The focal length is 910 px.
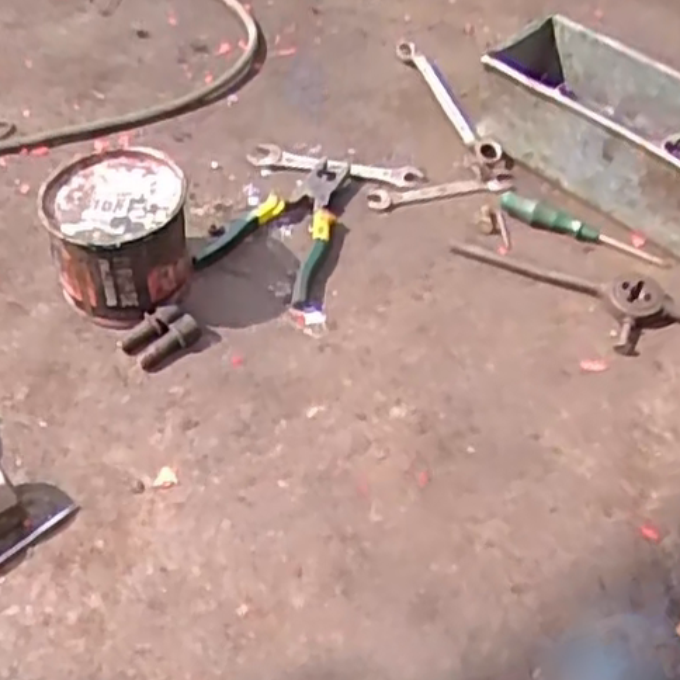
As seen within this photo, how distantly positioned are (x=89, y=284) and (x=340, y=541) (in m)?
0.29

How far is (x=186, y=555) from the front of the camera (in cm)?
65.3

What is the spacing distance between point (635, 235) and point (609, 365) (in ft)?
0.49

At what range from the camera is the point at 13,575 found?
0.64m

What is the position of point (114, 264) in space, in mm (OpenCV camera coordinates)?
(-181, -60, 718)

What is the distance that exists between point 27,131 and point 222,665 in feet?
1.98

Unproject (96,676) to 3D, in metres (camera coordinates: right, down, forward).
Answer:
(-0.164, 0.227, 0.596)

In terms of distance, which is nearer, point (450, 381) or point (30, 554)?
point (30, 554)

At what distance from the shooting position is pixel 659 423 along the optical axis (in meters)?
0.75

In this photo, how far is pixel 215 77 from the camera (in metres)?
0.95

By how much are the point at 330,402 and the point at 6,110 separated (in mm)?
499

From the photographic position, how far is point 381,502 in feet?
2.21

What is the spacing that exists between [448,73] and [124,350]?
478 mm

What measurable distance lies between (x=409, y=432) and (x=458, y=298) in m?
0.16

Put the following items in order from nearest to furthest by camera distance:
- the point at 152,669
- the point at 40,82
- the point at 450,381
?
the point at 152,669 < the point at 450,381 < the point at 40,82

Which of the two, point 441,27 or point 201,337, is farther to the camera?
point 441,27

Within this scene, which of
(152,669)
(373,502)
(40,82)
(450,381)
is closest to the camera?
(152,669)

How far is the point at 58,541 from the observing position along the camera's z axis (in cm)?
65.5

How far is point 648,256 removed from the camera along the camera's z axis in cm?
83.7

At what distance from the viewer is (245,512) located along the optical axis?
67.5 centimetres

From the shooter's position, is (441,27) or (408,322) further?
(441,27)

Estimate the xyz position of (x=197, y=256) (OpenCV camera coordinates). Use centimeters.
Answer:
(-12.9, -7.5, 81.4)

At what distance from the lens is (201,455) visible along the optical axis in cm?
70.5
